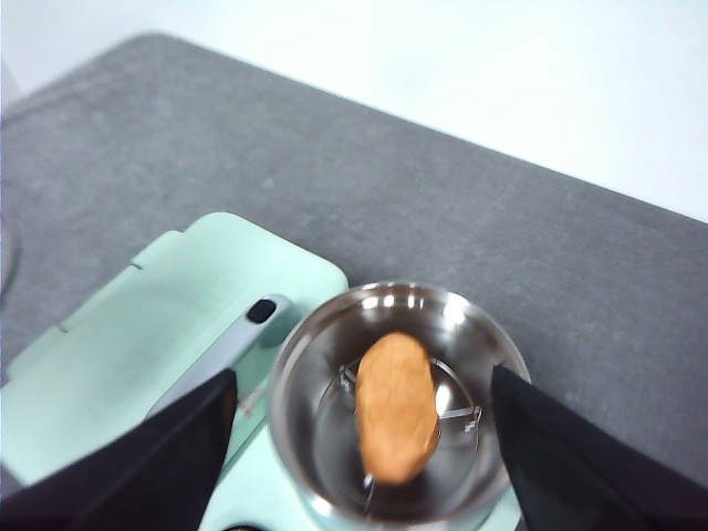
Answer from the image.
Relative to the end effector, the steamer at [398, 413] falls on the right.
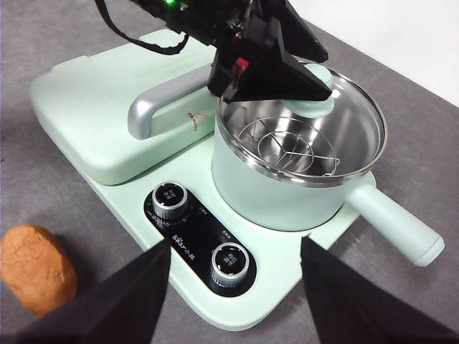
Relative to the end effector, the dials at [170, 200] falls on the left.
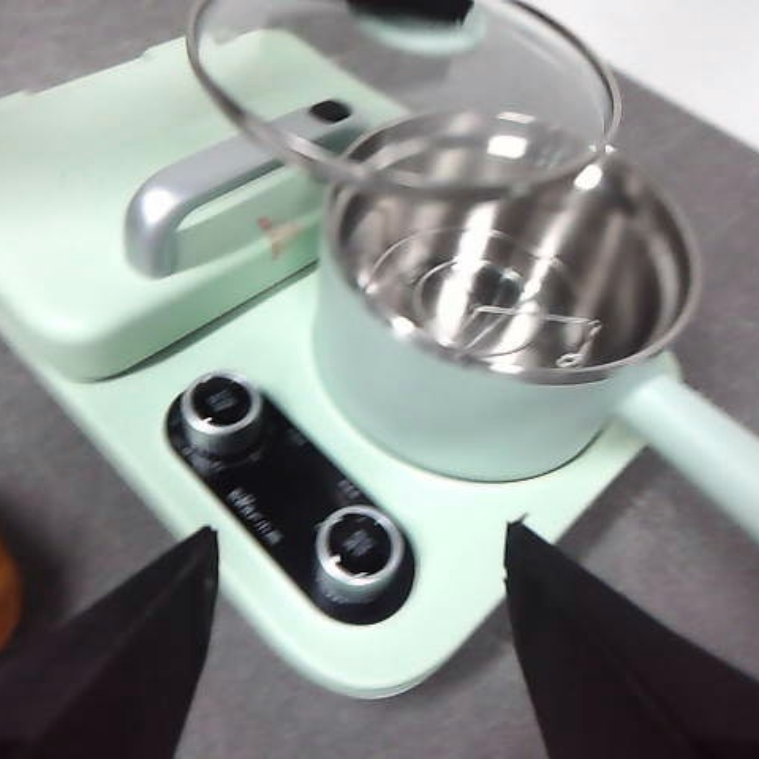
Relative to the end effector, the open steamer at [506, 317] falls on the right.
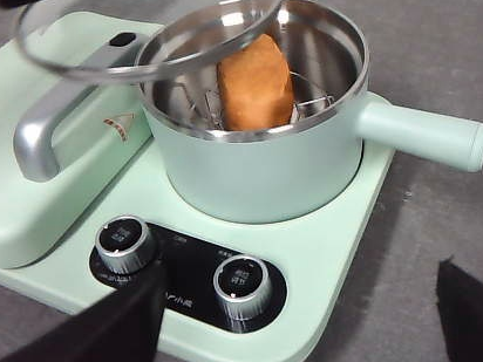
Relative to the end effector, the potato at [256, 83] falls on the left.
